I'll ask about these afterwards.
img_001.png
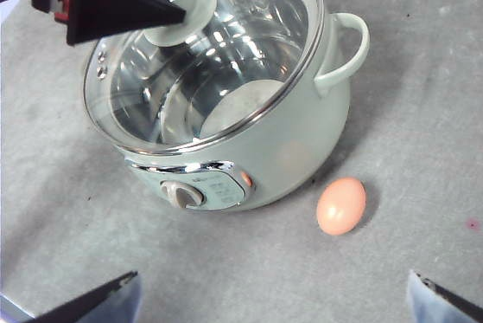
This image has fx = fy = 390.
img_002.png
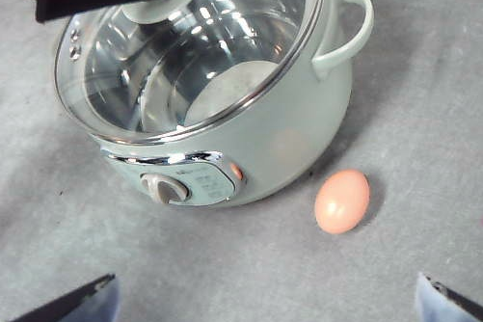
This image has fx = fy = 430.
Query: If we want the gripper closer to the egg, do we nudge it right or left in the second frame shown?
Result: right
